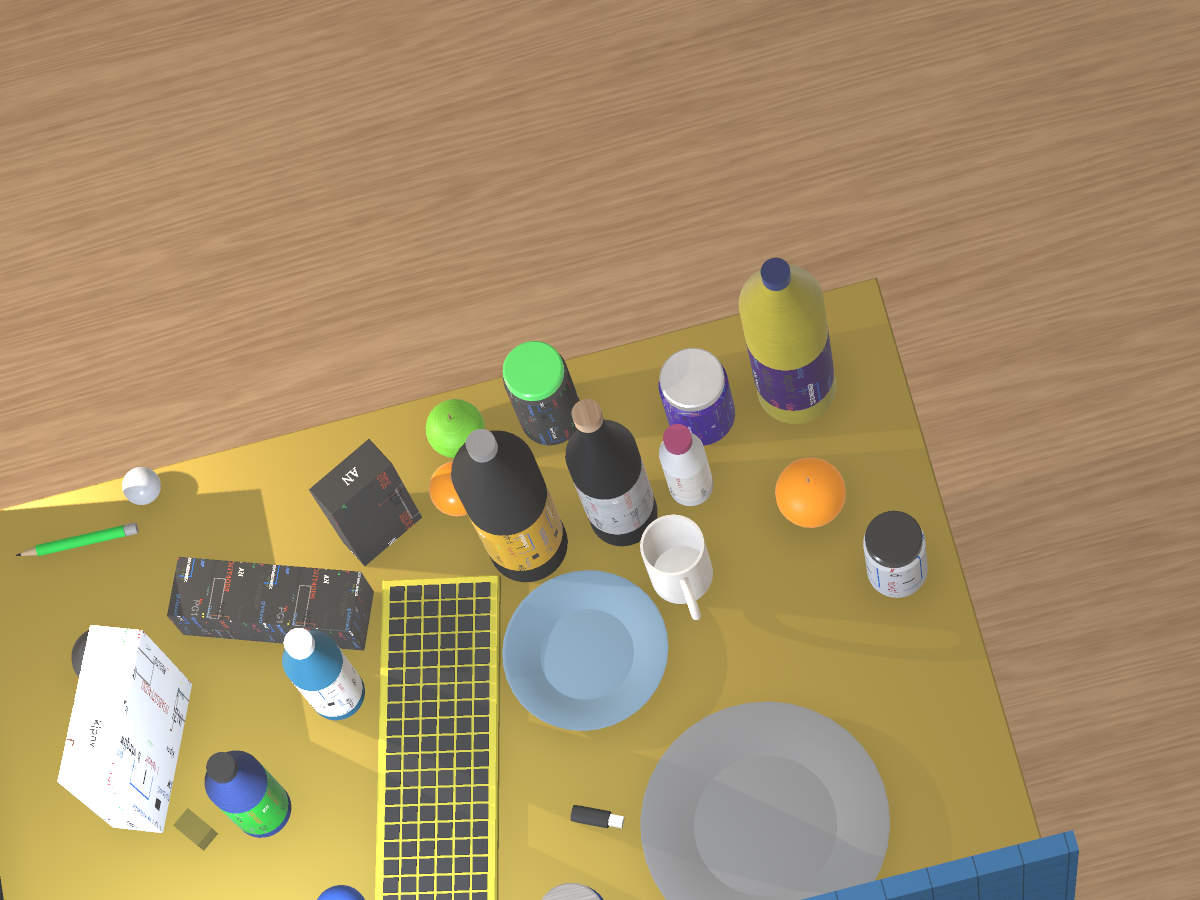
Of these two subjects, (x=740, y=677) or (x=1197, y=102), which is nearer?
(x=740, y=677)

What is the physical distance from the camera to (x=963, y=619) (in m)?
3.096

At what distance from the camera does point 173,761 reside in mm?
3142

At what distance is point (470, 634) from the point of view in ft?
10.319

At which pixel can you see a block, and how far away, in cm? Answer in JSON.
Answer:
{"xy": [195, 829], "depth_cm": 309.7}

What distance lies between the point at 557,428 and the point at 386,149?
1042 mm

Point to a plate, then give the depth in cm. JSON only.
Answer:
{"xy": [764, 808], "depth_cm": 304.7}

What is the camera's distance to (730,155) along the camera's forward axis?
4.035 meters

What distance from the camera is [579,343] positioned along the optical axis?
13.002 feet

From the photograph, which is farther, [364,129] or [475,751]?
[364,129]

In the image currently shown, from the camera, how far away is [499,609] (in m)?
3.159

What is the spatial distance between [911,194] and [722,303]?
301 millimetres

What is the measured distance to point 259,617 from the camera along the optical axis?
312.8cm

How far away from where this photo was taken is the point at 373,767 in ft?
10.248

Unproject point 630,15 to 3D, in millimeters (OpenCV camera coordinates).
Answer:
(43, -619, 4135)

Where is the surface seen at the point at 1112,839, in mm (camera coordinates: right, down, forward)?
(640, 486, 3625)

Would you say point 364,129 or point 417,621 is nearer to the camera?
point 417,621

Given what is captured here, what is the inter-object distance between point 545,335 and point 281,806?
107.5 centimetres

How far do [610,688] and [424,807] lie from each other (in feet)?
0.772
